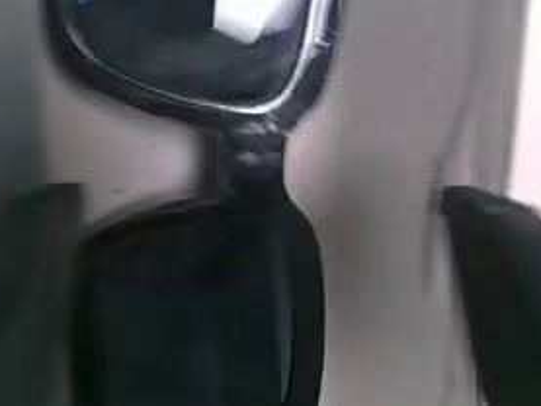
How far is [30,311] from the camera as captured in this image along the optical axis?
0.09 m

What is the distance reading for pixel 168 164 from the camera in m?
0.15

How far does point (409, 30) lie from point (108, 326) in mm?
78

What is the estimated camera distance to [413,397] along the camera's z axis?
0.528 feet

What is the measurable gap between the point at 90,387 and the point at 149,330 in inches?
0.56

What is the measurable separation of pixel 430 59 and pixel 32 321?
88 mm

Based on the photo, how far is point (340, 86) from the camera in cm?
16.0

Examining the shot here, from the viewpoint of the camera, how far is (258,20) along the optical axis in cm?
12.9

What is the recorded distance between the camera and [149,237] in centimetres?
13.5

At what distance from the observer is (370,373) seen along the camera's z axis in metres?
0.17

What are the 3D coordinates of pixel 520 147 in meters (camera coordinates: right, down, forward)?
(0.068, -0.016, 0.218)

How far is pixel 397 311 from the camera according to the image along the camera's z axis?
0.16 metres

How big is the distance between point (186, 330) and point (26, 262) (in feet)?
0.16

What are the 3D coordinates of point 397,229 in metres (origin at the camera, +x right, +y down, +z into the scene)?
(0.025, 0.005, 0.155)

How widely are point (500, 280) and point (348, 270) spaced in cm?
6.5

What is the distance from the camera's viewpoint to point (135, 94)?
0.13 m

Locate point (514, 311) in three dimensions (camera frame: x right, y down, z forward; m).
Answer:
(0.031, 0.014, 0.102)
